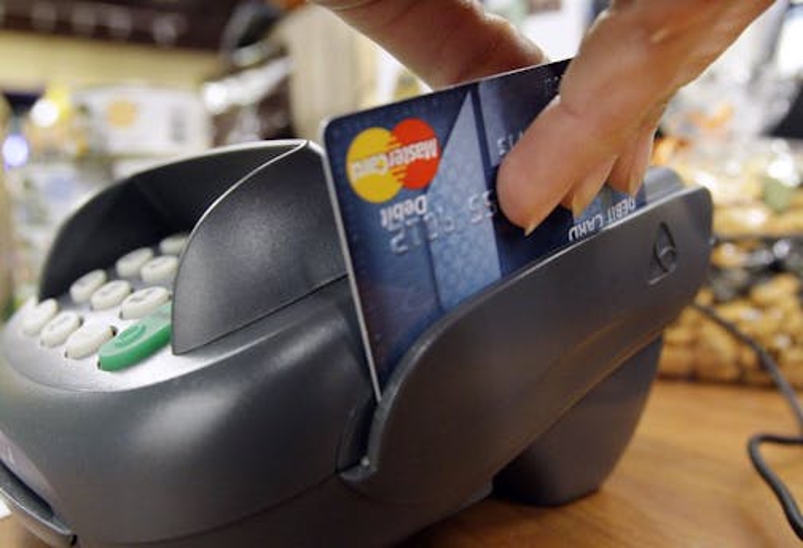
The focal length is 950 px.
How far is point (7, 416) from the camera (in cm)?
18.6
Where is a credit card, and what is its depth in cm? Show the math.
Position in the image: (438, 204)
Endpoints: (362, 328), (563, 61)
Span in pixels = √((563 - 362)² + (328 - 61)²) = 334 px
True span ≈ 6.1 cm
Depth = focal length · true span / span in pixels = 950 · 6.1 / 334 = 17.4 cm
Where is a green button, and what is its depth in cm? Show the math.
Position in the image: (137, 341)
Endpoints: (101, 367), (169, 317)
Span in pixels = √((169 - 101)² + (367 - 317)²) = 84 px
True span ≈ 1.6 cm
Depth = focal length · true span / span in pixels = 950 · 1.6 / 84 = 18.1 cm
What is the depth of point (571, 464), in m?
0.223
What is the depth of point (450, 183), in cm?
17.4
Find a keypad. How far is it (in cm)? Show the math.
Position in the image: (112, 309)
Endpoints: (43, 348), (185, 246)
Span in pixels = √((185 - 43)² + (348 - 246)²) = 175 px
True span ≈ 3.8 cm
Depth = focal length · true span / span in pixels = 950 · 3.8 / 175 = 20.6 cm
